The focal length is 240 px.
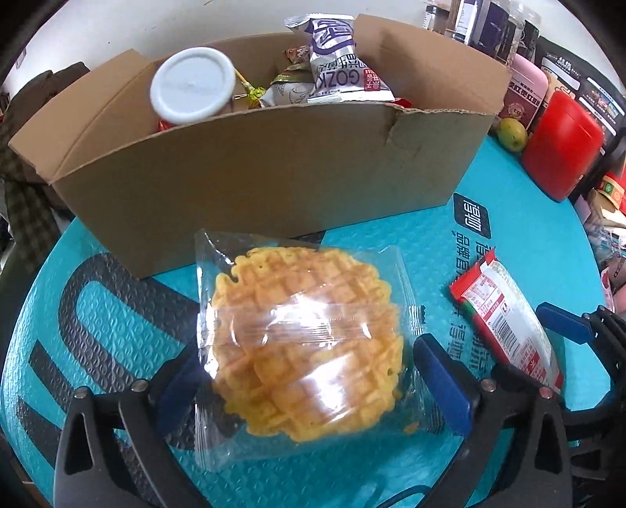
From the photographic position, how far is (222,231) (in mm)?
113

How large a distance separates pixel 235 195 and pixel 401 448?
0.467ft

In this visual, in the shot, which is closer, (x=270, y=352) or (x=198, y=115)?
(x=198, y=115)

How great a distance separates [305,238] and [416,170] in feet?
0.248

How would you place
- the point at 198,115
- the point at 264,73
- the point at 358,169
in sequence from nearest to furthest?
the point at 198,115 → the point at 358,169 → the point at 264,73

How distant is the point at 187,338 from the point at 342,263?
88 millimetres

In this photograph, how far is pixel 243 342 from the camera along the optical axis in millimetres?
82

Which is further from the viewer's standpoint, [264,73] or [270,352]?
[264,73]

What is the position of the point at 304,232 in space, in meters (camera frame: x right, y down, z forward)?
(-0.005, -0.019, 0.140)

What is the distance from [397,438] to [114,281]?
19.2 cm

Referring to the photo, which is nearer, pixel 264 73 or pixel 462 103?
pixel 462 103

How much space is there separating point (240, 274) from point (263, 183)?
0.038 metres

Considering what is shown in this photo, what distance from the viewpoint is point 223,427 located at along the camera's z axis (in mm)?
78

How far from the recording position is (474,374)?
10.5 centimetres

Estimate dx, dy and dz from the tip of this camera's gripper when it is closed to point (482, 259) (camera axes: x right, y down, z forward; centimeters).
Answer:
(11.7, -3.8, 0.5)

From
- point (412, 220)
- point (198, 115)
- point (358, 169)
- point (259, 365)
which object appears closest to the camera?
point (198, 115)

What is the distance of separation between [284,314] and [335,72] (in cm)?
16.4

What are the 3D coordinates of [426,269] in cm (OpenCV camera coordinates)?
(7.0, 0.3, 13.6)

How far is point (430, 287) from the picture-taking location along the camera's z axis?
131 millimetres

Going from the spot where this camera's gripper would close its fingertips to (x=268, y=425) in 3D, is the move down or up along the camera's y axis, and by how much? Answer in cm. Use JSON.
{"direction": "down", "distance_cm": 2.4}

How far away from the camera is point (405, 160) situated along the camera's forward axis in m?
0.103

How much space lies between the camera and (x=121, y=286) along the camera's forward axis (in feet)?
0.391

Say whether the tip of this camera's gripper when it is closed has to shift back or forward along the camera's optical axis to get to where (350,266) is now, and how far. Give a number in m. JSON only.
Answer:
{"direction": "back", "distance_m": 0.027}

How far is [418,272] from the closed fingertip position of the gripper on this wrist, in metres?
0.071

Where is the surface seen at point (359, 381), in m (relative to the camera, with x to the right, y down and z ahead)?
(0.018, 0.044, 0.081)

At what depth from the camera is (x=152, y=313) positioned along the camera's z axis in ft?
0.373

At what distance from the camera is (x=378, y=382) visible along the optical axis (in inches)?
3.26
